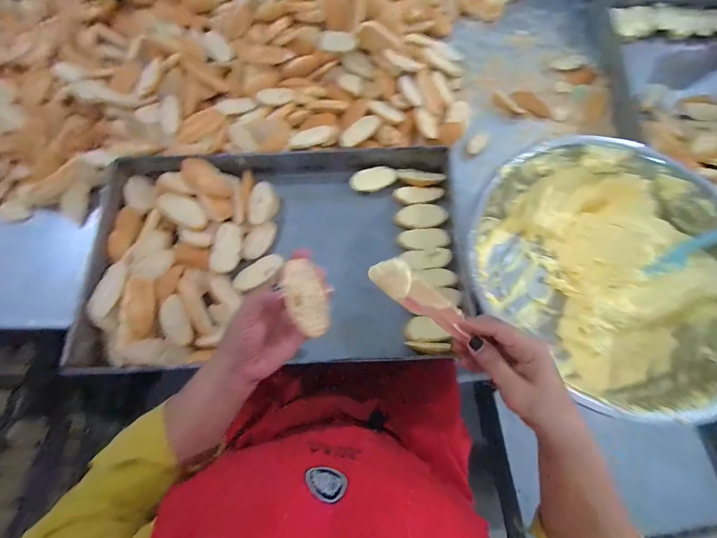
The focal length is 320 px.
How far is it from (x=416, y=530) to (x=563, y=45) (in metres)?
0.94

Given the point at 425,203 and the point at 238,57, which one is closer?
the point at 425,203

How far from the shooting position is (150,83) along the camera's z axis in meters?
0.60

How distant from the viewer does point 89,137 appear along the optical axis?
667 mm

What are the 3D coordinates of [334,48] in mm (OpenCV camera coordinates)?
(-50, -463, 663)

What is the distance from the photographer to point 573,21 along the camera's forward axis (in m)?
0.73

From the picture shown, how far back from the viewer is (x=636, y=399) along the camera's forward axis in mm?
410

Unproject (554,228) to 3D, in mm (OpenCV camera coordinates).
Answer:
(342, -71, 554)

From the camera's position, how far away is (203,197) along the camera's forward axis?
0.55 m

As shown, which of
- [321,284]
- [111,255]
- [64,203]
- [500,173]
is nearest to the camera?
[321,284]

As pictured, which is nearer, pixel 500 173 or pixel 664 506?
pixel 500 173

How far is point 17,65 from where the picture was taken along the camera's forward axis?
0.69m

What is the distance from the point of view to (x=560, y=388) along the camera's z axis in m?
0.27

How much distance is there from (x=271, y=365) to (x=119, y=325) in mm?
319

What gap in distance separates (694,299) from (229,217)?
2.420 feet

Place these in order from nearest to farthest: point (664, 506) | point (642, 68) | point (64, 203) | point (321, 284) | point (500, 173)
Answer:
point (321, 284), point (500, 173), point (64, 203), point (642, 68), point (664, 506)

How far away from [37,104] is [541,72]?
3.449 feet

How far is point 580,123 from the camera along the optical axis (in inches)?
27.04

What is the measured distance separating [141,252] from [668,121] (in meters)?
1.02

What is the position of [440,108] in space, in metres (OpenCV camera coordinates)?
(0.166, -0.327, 0.642)

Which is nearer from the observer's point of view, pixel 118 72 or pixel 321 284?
pixel 321 284

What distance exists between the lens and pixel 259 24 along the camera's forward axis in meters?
0.65

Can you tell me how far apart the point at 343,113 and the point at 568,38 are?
21.67 inches
